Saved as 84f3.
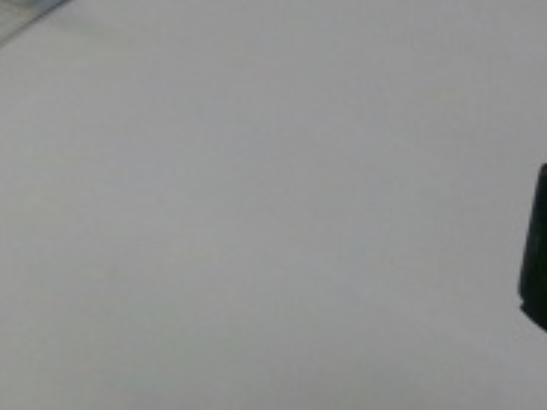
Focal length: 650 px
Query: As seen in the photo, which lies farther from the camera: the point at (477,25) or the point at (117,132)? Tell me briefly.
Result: The point at (477,25) is farther.
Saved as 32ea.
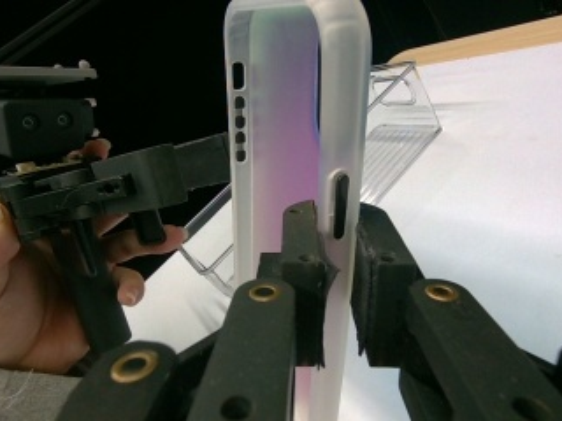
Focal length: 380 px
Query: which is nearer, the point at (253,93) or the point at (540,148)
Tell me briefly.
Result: The point at (253,93) is in front.
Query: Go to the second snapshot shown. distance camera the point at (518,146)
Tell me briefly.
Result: Close to 28.0 centimetres.
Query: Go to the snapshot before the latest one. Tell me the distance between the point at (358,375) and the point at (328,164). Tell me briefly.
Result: 9.4 centimetres
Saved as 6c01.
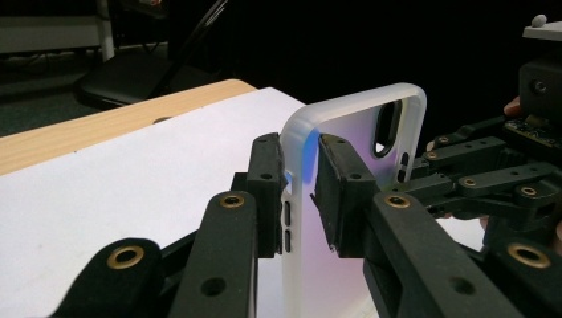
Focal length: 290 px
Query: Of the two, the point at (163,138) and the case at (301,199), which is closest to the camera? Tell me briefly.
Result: It looks like the case at (301,199) is nearer.
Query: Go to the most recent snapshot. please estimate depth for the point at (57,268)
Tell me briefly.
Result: Around 23.8 centimetres.
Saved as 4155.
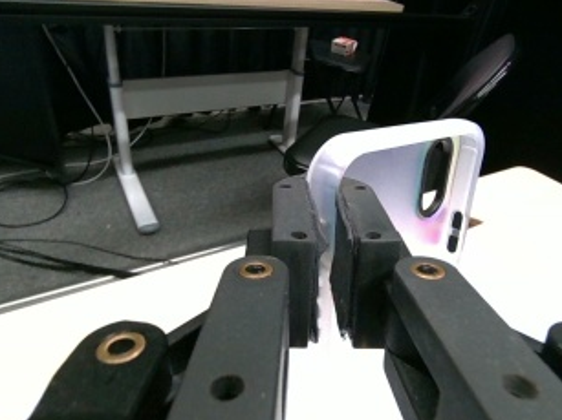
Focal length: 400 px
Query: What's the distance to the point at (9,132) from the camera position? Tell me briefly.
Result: I'd estimate 142.5 centimetres.
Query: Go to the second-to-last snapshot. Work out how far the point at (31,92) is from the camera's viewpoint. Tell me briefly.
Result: Roughly 148.5 centimetres from the viewpoint.
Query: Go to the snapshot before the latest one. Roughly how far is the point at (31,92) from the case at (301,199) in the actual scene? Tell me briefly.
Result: My estimate is 194.0 centimetres.
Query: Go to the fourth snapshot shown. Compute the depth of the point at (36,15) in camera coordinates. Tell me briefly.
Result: The depth is 73.9 centimetres.
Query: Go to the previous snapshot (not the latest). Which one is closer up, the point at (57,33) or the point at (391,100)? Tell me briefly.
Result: That would be the point at (391,100).
